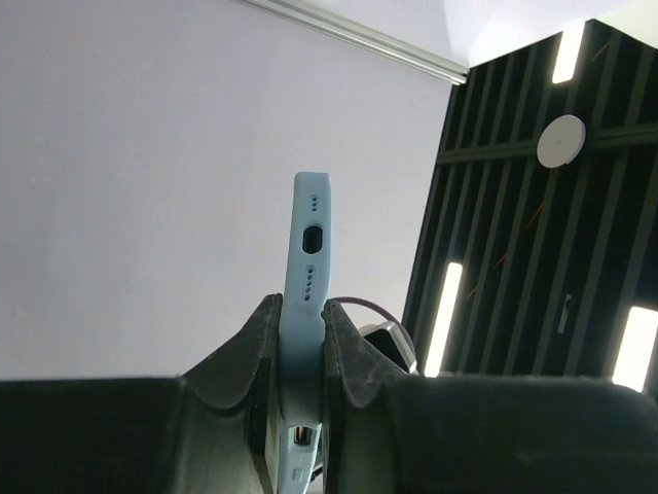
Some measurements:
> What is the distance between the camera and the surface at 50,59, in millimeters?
716 millimeters.
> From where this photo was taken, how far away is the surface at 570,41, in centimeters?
221.5 centimeters.
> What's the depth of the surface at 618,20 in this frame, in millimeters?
859 millimeters.
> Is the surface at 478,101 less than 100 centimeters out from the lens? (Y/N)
N.
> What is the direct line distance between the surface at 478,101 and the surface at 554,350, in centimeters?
151.8 centimeters.
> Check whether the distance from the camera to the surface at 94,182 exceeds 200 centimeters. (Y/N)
N.
